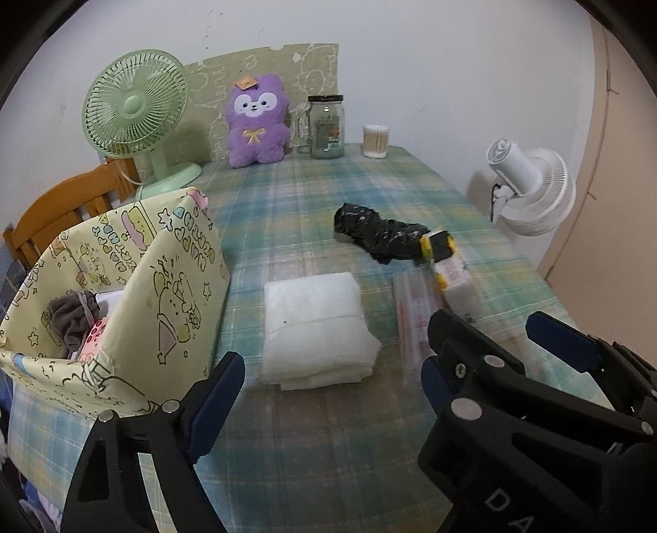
Hey, how wide's the white cloth @ (318, 339)?
66 mm
Between the purple plush and the white cloth @ (318, 339), what's closest to the camera?
The white cloth
